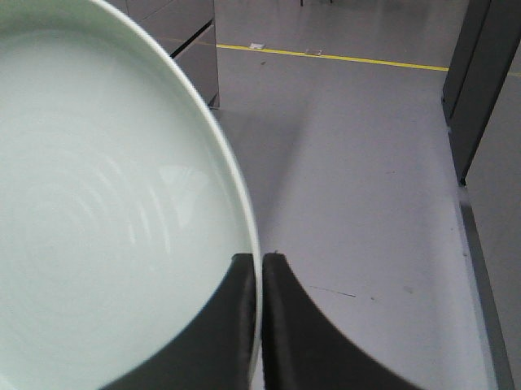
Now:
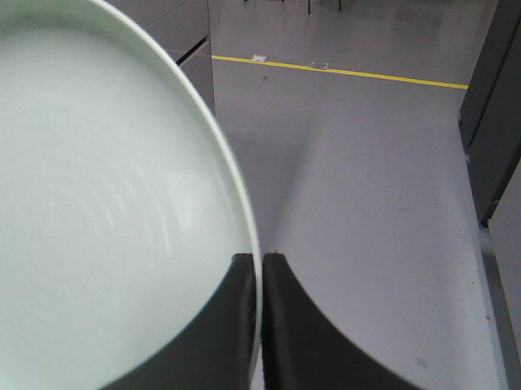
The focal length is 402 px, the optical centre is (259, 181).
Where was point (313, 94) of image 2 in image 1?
[308, 77]
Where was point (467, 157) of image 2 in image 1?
[449, 128]
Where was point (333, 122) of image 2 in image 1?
[327, 101]
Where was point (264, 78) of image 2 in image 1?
[262, 63]
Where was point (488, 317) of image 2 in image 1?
[464, 254]
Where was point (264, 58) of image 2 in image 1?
[261, 45]
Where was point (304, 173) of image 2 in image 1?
[302, 144]
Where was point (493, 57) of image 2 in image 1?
[471, 36]
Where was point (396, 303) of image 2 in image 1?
[385, 246]
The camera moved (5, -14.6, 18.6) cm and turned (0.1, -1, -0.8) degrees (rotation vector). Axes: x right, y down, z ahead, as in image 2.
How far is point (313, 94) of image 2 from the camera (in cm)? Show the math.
Same point in image 1: (308, 77)
Lens distortion: small
Without the rotation = (308, 77) rotated by (-0.1, 1, 0.8) degrees = (317, 78)
Parallax in y = 78 − 94 = -16 px
Pixels from centre = 78 − 181 = -103 px
Depth = (focal length × move down − pixels from centre × move ahead) ÷ parallax = (402 × (-14.6) − (-103) × 18.6) ÷ (-16) = (-5869.2 − (-1915.8)) ÷ (-16) = -3953.4 ÷ (-16) = 247.1 cm
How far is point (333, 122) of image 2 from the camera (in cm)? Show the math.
Same point in image 1: (327, 101)
Lens distortion: small
Without the rotation = (327, 101) rotated by (-0.1, 1, 0.8) degrees = (335, 102)
Parallax in y = 102 − 122 = -20 px
Pixels from centre = 102 − 181 = -79 px
Depth = (focal length × move down − pixels from centre × move ahead) ÷ parallax = (402 × (-14.6) − (-79) × 18.6) ÷ (-20) = (-5869.2 − (-1469.4)) ÷ (-20) = -4399.8 ÷ (-20) = 220.0 cm
